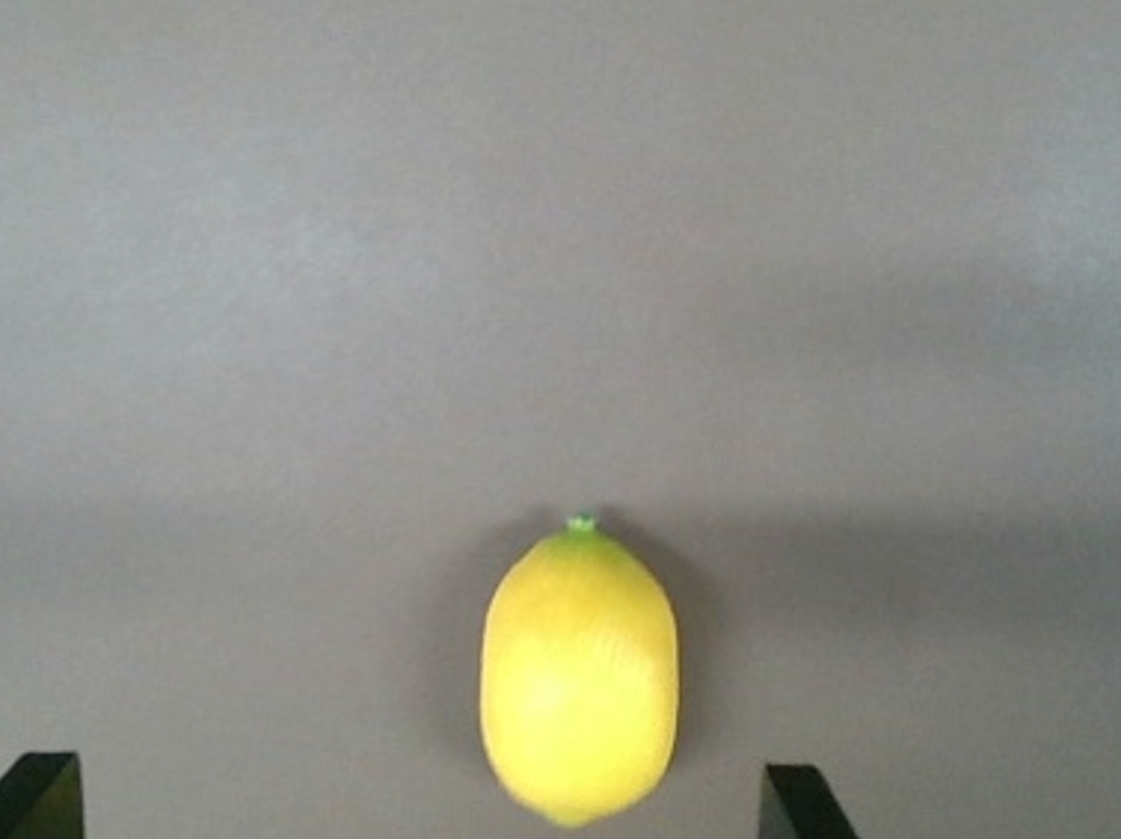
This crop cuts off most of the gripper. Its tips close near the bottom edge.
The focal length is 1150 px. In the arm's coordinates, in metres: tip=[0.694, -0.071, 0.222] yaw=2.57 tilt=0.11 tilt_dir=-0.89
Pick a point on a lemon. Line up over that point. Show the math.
Lemon: pixel (582, 632)
Where the gripper would land: (528, 553)
Gap right in the image ≈ 0.017 m
Gap up in the image ≈ -0.019 m
Image right, in the arm's axes = (cos(yaw), sin(yaw)) = (cos(2.57), sin(2.57)) = (-0.841, 0.541)
Image up, in the arm's axes = (-sin(yaw), cos(yaw)) = (-0.541, -0.841)
Move = gap right × image right + gap up × image up = 0.017 × (-0.841, 0.541) + (-0.019) × (-0.541, -0.841) = (-0.004, 0.025) m
Goal = tip + move = (0.694, -0.071) + (-0.004, 0.025) = (0.690, -0.046) m
Length of the move = √((-0.004)² + 0.025²) = 0.025 m
Lined up already (within 0.02 m)? 0.025 ≥ 0.02, so no
